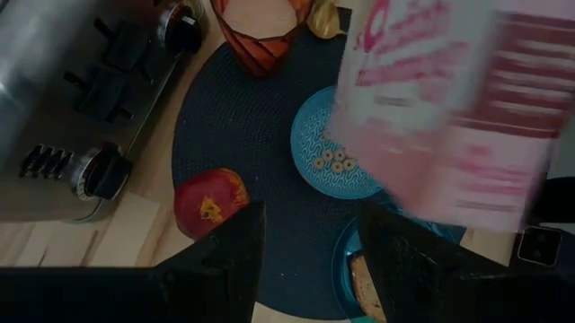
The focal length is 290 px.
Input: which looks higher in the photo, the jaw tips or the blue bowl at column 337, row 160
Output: The blue bowl at column 337, row 160
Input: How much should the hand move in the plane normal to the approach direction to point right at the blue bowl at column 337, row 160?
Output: Right 3.9 cm and down 4.3 cm
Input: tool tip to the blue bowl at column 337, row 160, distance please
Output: Roughly 19.6 cm
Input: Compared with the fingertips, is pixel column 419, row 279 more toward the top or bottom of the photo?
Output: Bottom
